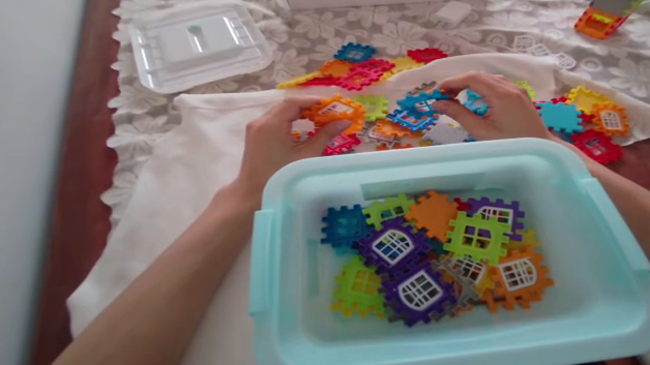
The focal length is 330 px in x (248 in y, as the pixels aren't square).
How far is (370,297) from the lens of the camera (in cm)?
31.3

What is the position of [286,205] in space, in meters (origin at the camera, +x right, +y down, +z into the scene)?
(-0.027, 0.021, 0.260)

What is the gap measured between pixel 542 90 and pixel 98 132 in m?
0.590

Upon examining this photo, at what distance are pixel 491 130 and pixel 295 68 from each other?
1.037 ft

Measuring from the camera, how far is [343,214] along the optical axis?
0.356m

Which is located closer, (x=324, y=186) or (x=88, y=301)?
(x=324, y=186)

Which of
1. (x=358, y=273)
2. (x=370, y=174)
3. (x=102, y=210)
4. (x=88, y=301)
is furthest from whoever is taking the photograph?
(x=102, y=210)

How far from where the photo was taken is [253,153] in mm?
324

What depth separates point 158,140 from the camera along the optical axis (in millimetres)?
435

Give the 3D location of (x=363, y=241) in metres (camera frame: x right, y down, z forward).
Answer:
(0.037, 0.070, 0.315)

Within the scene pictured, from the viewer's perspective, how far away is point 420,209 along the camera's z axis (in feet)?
1.032

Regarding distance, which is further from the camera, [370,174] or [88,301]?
[88,301]

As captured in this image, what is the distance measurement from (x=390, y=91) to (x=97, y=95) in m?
0.424

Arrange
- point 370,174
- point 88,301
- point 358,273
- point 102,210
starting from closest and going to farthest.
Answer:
1. point 370,174
2. point 358,273
3. point 88,301
4. point 102,210

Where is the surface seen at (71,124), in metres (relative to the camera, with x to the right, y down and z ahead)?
(-0.342, -0.111, 0.510)

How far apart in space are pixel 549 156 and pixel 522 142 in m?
0.027

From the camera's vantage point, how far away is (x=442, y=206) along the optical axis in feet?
1.039

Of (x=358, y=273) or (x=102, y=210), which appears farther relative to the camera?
(x=102, y=210)

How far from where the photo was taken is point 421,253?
30.2 centimetres

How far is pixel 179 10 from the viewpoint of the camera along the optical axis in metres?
0.570

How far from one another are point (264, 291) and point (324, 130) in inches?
7.65

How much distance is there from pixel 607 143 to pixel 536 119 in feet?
0.495

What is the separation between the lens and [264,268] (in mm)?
226
